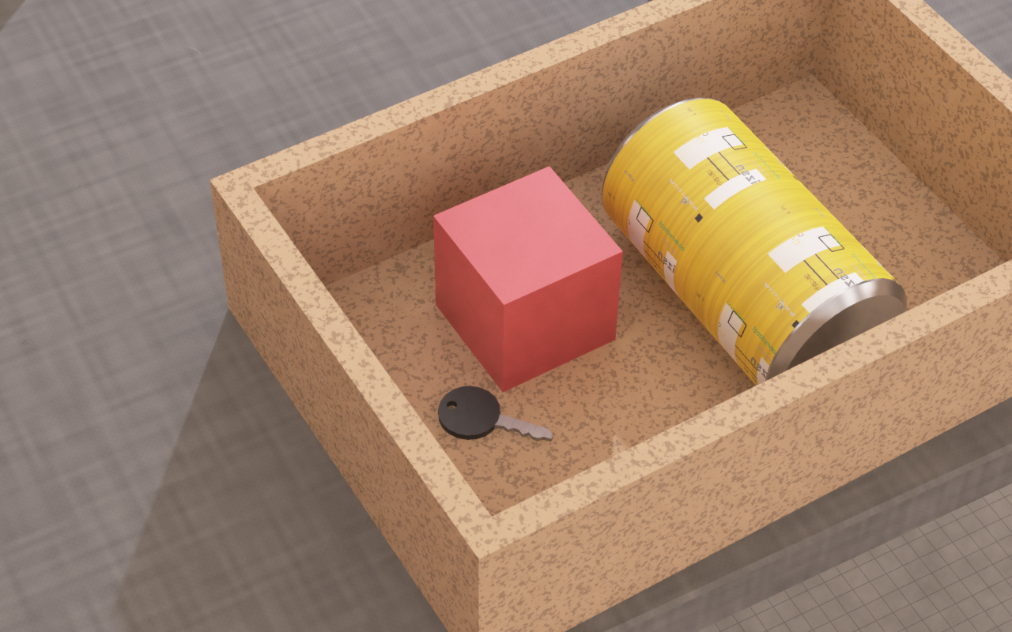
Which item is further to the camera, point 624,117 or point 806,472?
point 624,117

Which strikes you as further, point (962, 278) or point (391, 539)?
point (962, 278)

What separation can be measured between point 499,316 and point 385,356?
0.211 feet

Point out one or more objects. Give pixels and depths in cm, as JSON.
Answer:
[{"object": "can", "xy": [743, 239], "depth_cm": 75.6}]

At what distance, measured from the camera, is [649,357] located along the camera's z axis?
0.798m

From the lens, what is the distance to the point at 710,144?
2.569 ft

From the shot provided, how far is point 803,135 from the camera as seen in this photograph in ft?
2.891

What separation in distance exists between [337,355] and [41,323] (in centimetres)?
16.7

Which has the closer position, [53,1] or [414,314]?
[414,314]

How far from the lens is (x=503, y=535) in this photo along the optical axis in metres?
0.656

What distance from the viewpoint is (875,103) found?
0.870 m

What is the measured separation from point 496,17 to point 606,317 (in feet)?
0.677

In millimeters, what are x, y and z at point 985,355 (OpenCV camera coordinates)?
(180, 15, 752)

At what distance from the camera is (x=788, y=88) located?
35.44 inches

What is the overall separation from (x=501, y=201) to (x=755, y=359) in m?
0.117

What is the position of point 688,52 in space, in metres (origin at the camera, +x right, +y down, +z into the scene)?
(0.077, -0.112, 0.845)

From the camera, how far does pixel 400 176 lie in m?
0.799

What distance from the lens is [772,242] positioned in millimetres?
752
